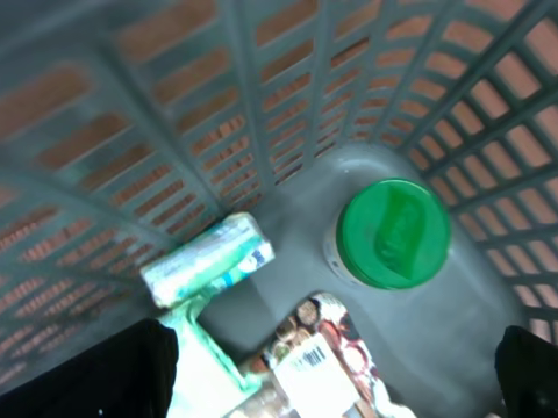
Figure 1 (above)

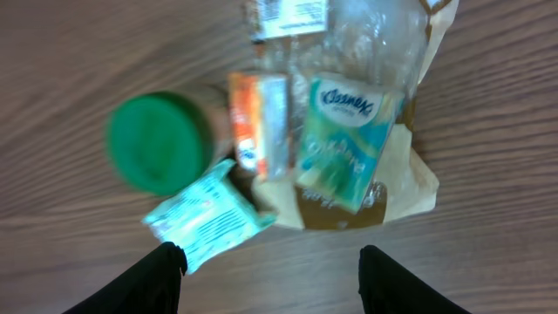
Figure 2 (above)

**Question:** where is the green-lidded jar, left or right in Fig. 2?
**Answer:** Left

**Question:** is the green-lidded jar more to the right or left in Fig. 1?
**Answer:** Right

